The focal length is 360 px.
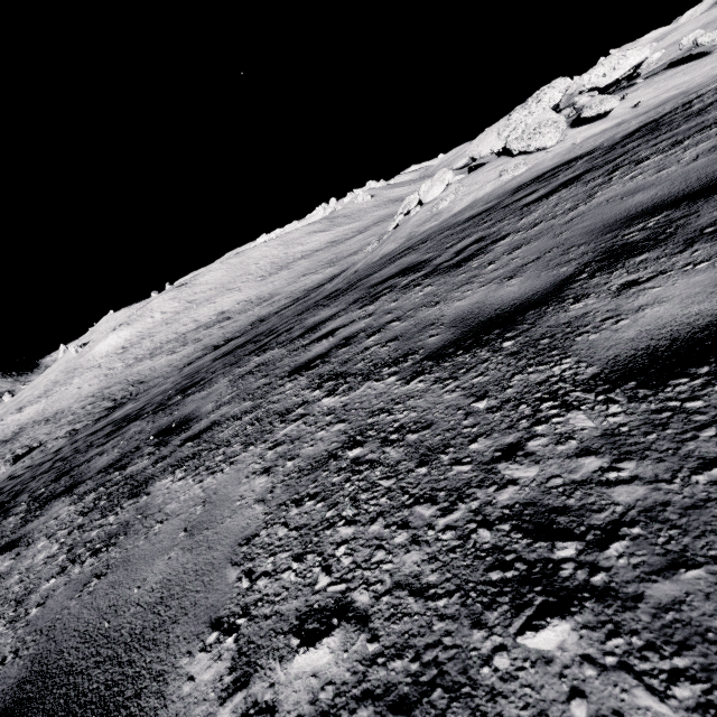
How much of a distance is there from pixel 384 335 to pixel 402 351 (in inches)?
26.2

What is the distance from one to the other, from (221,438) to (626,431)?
2.93 m

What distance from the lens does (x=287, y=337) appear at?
6512 mm

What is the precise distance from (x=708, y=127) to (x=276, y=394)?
5053 millimetres

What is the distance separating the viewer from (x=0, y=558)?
3465mm

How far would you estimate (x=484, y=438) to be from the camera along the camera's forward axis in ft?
4.26

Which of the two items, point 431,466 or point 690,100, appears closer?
point 431,466

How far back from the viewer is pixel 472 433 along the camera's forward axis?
1.36 meters

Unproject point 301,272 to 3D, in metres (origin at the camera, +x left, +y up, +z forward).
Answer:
(7.92, 11.99, 50.16)

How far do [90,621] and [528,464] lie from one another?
201 centimetres

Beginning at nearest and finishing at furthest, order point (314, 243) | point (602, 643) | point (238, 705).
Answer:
point (602, 643) → point (238, 705) → point (314, 243)

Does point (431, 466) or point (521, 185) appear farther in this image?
point (521, 185)

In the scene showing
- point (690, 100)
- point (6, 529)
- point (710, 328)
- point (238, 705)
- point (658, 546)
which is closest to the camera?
point (658, 546)

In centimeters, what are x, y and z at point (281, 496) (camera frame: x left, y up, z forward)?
(36, -66, 170)

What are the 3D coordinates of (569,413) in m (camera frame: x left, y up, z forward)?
(-0.70, -0.18, 1.18)

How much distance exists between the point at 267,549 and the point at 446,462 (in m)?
0.78

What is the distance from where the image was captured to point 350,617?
953 millimetres

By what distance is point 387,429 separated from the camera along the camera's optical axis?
5.68 feet

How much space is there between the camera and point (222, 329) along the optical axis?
130ft

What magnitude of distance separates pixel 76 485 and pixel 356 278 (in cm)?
698

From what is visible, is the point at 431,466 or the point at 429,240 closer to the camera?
the point at 431,466

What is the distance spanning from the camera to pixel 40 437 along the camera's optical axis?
3175cm

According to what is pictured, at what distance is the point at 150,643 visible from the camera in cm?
128
